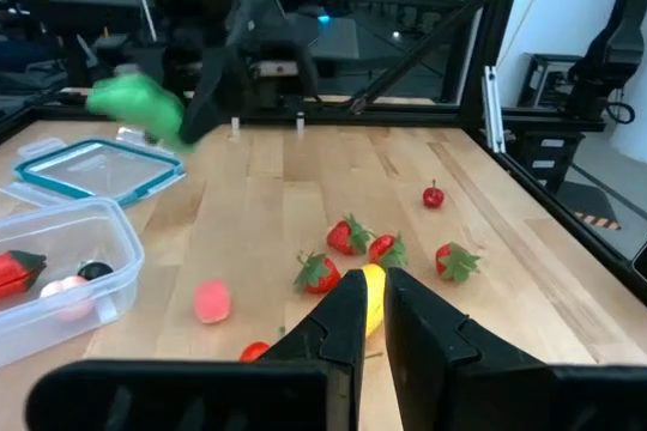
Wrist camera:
Swiping the pink ball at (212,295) away from the gripper: right or left, from the camera's view?
Answer:
left
Would a gripper nudging the pink ball straight to the image's closest side edge push it left or right?
Answer:
left
